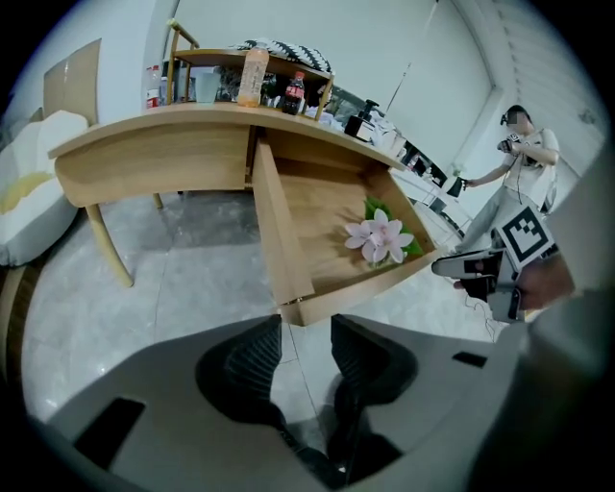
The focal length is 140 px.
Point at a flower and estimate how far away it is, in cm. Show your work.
Location: (378, 237)
Edge pixels: (364, 258), (390, 220)
Size in pixels = √((390 − 364)² + (258 − 220)²) = 46 px
Real size ≈ 7.5 cm
Depth = focal length × real size / size in pixels = 140 × 7.5 / 46 = 22.8 cm
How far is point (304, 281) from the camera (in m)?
0.12
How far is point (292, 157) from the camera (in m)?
0.30
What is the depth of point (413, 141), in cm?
121.3
